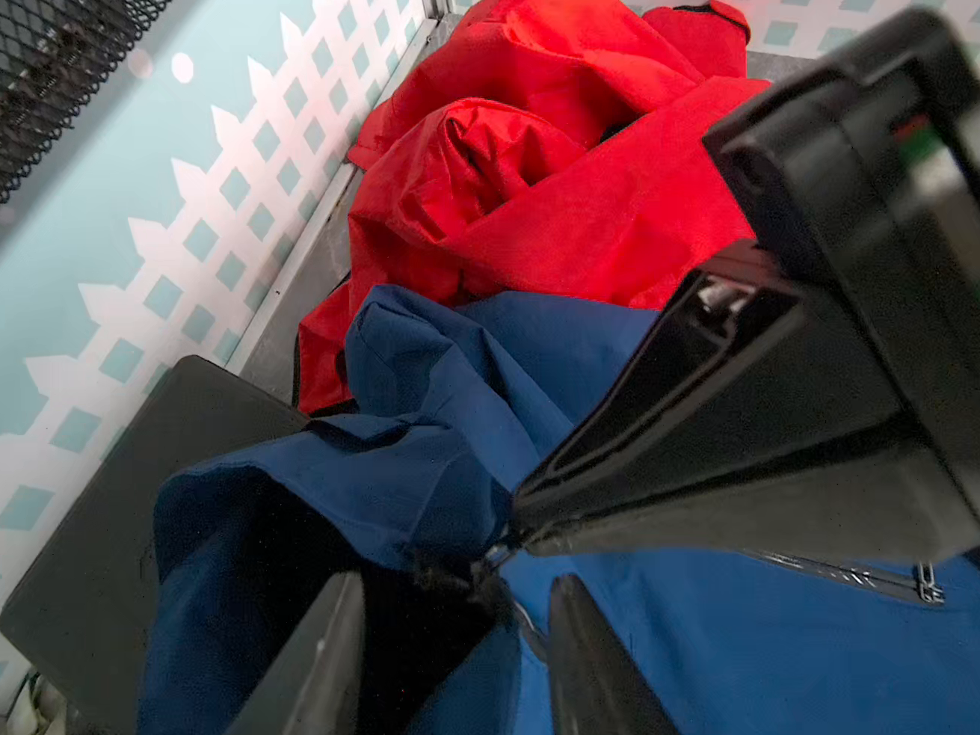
Question: As seen by the hand camera, should the hand move up or down to line up on the blue fabric seen at 806,677?
Answer: Down

Question: Relative to the gripper, how far over to the left or right is the blue fabric seen at 806,677, in cm? A rough figure will do.
Answer: Right: 22 cm

Question: How far ahead of your fingertips is the blue fabric seen at 806,677, counting only the way the gripper faces, in cm? A rough figure will do.
Answer: Approx. 12 cm

